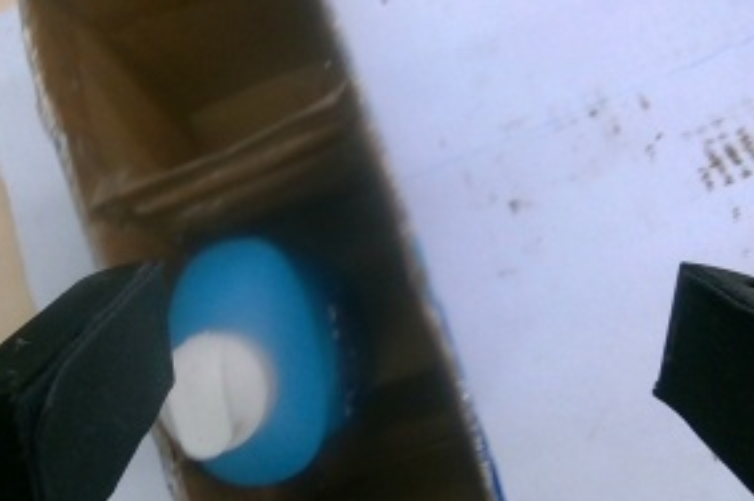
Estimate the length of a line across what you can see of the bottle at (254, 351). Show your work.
True size ~ 8.1 cm
Edges: (254, 238), (254, 486)
Size in pixels = 486 - 238 = 248 px
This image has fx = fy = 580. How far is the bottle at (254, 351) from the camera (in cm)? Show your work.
Depth = focal length * true size / size in pixels = 580 * 8.1 / 248 = 18.9 cm
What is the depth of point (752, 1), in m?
0.355
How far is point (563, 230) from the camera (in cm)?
34.9
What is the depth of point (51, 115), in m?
0.201
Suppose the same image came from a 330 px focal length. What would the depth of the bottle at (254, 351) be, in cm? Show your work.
Depth = focal length * true size / size in pixels = 330 * 8.1 / 248 = 10.8 cm
